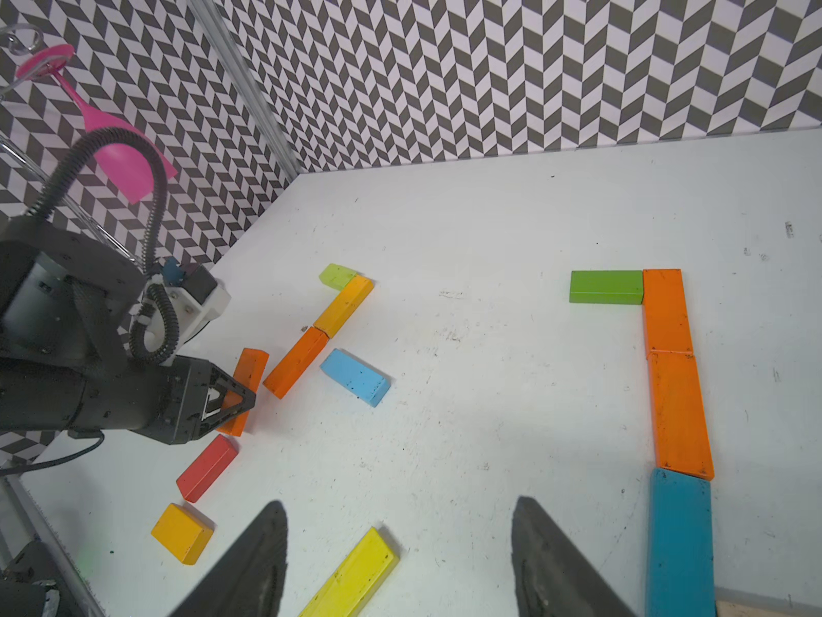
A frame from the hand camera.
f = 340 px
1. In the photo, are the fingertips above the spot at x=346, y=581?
yes
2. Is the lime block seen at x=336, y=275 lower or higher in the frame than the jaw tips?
higher
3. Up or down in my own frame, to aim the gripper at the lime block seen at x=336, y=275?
down
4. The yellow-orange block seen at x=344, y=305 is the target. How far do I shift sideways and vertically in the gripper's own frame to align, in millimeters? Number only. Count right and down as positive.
-48, 94
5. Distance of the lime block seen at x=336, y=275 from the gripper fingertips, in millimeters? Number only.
415
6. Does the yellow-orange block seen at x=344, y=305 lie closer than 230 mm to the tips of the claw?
no
